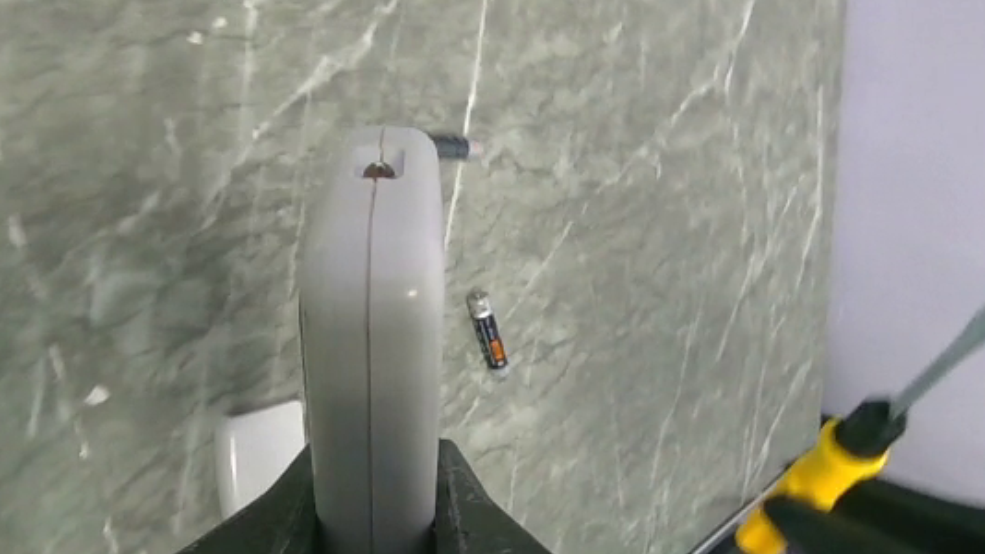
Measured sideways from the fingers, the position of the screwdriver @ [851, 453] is 13.4 centimetres right.
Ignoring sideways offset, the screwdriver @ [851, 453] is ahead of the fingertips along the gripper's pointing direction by 3.6 centimetres.
